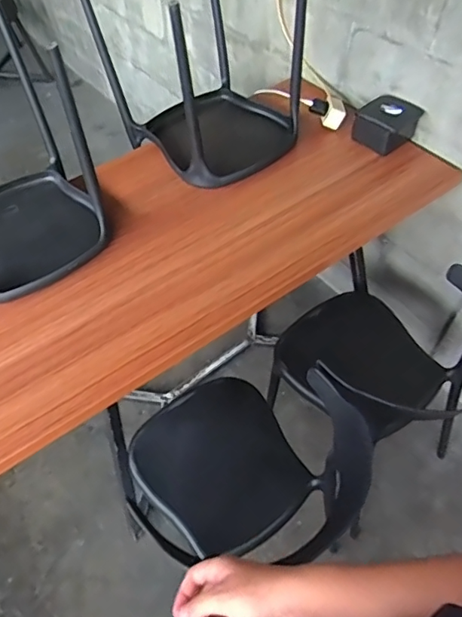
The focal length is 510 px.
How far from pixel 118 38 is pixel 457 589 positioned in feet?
8.246

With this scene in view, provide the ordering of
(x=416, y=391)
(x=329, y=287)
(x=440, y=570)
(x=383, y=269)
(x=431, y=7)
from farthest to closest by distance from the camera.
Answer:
(x=329, y=287)
(x=383, y=269)
(x=416, y=391)
(x=431, y=7)
(x=440, y=570)

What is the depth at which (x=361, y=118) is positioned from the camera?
1.292 meters

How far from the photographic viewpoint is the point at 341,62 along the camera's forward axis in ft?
4.512

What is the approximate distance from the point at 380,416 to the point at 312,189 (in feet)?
2.461

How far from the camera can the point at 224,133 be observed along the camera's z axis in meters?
1.466

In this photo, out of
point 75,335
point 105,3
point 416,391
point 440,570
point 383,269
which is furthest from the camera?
point 105,3

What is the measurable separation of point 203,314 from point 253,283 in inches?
5.04

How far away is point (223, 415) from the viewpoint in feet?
3.979

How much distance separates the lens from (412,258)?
1571 millimetres

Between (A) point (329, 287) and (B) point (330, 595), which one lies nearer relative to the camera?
(B) point (330, 595)

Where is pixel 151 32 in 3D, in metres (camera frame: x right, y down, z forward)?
(-0.345, -1.202, 2.133)

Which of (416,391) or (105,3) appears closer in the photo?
(416,391)

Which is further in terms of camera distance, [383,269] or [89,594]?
[383,269]

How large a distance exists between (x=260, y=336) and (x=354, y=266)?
520 millimetres

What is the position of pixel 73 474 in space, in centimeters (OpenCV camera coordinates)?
(-50.8, 53.2, 164.6)

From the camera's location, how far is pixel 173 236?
111.2 cm

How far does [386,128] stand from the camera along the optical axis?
1255 millimetres

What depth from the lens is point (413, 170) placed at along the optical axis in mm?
1320

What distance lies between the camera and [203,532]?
1181 mm

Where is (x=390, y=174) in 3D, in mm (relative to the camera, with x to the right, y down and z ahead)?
(416, -353, 1349)

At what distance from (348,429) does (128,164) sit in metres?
0.776

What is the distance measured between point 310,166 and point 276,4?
500mm
